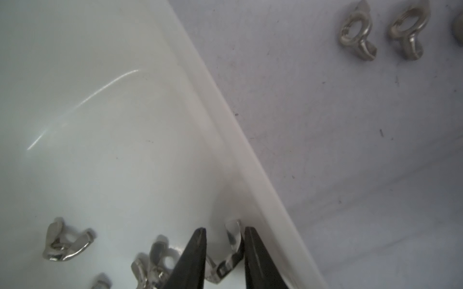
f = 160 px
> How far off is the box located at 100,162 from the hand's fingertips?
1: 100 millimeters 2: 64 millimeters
1: 100 millimeters
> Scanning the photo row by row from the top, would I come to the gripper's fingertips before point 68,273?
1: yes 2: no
1: yes
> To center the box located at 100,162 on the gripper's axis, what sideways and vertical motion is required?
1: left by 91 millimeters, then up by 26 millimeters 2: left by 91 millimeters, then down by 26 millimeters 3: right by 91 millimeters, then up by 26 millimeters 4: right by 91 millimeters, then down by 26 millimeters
1: left by 91 millimeters, then up by 26 millimeters
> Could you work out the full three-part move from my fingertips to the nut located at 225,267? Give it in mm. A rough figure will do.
left by 1 millimeter, then down by 19 millimeters, then back by 5 millimeters
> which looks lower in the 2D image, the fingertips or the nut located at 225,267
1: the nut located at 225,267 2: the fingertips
1: the nut located at 225,267
